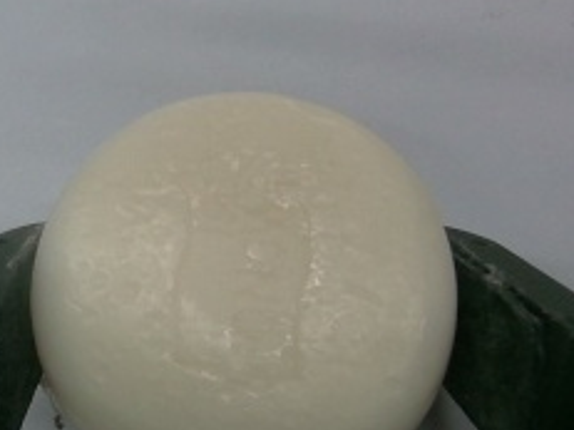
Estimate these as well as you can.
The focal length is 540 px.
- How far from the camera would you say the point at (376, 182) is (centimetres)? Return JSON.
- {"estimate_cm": 8.2}
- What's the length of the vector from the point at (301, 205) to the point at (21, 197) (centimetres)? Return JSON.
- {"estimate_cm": 7.3}
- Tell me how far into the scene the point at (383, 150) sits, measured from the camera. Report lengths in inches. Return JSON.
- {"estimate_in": 3.4}
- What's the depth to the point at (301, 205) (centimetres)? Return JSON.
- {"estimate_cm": 7.8}
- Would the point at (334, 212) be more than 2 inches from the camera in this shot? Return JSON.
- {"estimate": true}
